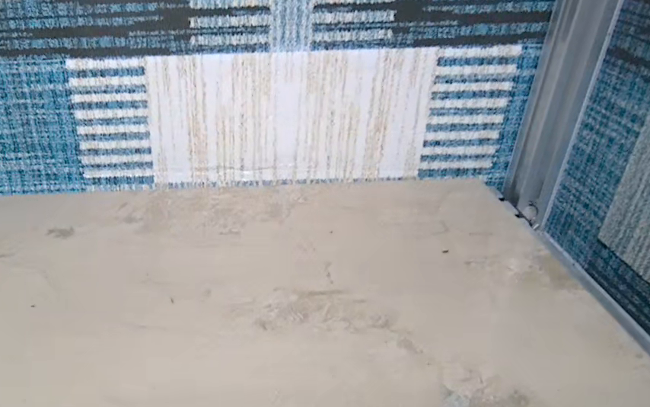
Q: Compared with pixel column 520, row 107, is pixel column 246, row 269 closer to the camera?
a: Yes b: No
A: a
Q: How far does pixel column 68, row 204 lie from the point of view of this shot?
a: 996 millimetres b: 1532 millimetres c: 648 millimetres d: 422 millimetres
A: d
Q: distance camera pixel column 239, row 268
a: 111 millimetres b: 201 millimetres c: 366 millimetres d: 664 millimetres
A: c
